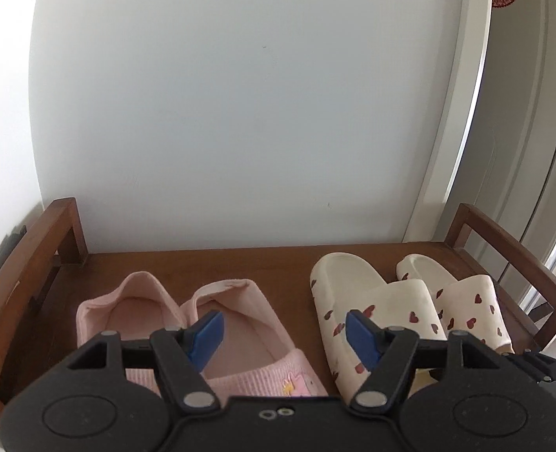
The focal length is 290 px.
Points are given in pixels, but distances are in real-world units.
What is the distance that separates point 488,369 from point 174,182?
0.363m

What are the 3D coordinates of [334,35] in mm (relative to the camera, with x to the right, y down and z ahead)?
(68, -241, 305)

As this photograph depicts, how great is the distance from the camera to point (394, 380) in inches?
2.46

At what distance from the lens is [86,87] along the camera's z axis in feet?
0.852

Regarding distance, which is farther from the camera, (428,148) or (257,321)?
(428,148)

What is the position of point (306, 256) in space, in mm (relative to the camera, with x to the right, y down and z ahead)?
(40, 43, 410)

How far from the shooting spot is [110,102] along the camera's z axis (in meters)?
0.279

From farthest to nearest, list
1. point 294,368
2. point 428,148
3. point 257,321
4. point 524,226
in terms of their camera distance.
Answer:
point 524,226
point 428,148
point 257,321
point 294,368

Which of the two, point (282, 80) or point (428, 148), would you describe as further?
point (428, 148)

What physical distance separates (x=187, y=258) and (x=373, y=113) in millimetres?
321

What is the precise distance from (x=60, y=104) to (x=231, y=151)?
23.5cm

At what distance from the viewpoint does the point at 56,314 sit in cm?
24.7

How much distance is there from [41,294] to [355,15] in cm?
52.4

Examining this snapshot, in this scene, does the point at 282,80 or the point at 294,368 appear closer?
the point at 294,368

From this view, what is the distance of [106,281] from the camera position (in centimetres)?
30.9

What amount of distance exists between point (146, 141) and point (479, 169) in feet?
4.024

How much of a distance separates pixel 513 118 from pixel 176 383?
1.298 meters

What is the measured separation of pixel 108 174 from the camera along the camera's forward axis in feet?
1.053

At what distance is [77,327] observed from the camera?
0.601 ft

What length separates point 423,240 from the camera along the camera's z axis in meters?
0.510

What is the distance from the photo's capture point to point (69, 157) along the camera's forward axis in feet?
0.962

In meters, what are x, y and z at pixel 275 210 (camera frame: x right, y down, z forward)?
(-0.004, -0.021, 0.410)

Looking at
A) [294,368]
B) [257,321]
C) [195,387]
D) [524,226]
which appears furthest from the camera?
[524,226]
